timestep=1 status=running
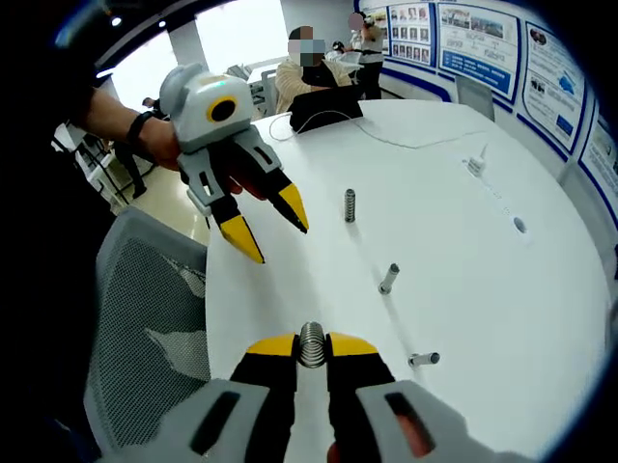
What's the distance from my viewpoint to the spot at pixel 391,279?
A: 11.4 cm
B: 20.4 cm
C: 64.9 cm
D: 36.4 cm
B
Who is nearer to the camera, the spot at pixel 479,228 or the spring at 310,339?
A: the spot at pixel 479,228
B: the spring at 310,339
B
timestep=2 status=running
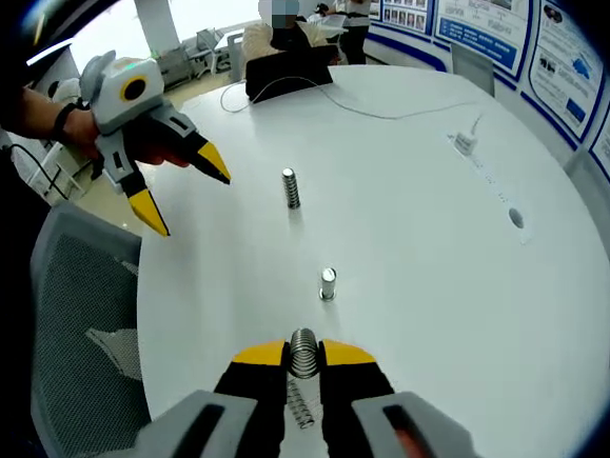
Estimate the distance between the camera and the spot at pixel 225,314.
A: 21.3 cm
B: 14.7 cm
A
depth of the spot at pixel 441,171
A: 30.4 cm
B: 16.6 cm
A
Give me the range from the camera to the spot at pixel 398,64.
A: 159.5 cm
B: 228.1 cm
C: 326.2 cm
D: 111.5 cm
B
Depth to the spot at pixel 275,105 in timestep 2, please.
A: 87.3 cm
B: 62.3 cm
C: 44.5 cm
C
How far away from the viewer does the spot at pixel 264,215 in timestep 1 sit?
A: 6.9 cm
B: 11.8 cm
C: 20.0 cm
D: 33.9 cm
D
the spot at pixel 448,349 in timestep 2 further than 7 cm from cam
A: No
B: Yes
B
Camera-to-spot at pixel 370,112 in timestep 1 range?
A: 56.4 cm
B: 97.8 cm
A
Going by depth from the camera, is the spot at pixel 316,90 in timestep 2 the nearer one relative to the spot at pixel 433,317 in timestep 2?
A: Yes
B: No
B
